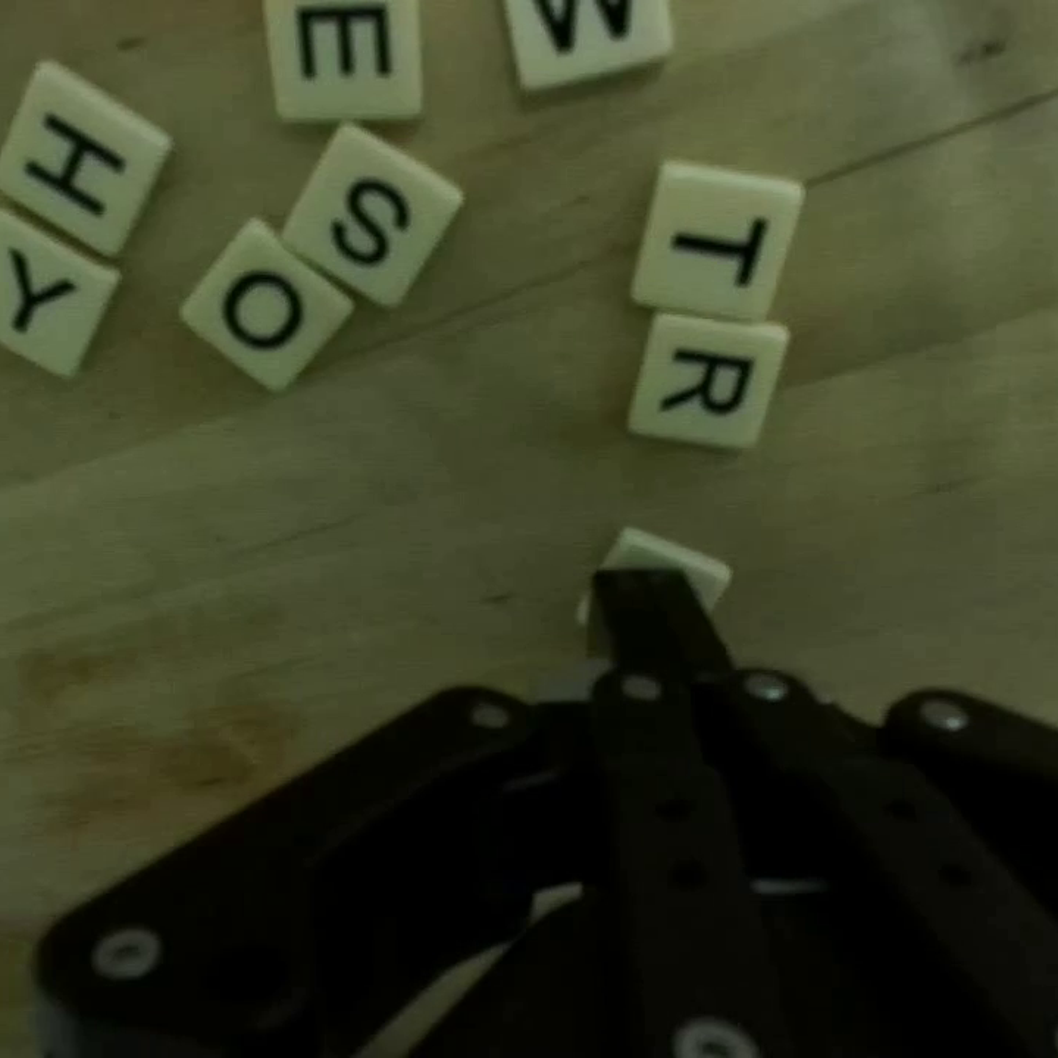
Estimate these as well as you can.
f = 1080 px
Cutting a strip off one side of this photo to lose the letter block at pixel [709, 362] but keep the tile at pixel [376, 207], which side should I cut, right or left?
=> right
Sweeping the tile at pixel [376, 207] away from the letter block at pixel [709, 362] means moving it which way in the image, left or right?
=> left
